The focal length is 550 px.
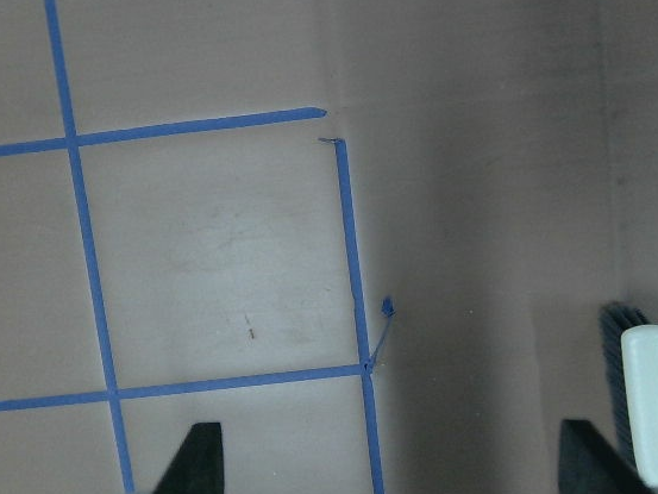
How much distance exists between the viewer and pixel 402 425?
1.715 feet

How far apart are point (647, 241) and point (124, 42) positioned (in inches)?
19.82

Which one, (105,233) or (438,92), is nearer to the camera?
(438,92)

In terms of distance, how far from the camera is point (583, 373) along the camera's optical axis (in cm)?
50.6

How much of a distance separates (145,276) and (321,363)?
183 millimetres

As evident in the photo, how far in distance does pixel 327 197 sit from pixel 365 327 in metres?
0.13

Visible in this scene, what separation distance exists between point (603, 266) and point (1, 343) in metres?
0.57

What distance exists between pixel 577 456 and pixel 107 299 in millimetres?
475

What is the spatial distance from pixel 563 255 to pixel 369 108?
22.0 cm

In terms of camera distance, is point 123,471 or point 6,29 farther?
point 123,471

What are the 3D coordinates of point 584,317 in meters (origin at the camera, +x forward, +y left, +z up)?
(0.500, -0.235, -0.065)

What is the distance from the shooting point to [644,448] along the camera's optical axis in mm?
453

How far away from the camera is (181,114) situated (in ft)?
1.64

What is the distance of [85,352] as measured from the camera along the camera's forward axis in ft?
1.75

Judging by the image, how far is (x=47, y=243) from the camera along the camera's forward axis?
52.3 centimetres

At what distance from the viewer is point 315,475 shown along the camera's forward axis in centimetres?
53.4

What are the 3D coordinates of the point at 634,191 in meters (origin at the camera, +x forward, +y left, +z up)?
(0.483, -0.274, 0.050)

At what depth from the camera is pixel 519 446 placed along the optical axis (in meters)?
0.52

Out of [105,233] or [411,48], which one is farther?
[105,233]

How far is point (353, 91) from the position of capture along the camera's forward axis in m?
0.49

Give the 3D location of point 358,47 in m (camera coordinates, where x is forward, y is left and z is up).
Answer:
(0.484, -0.026, 0.177)
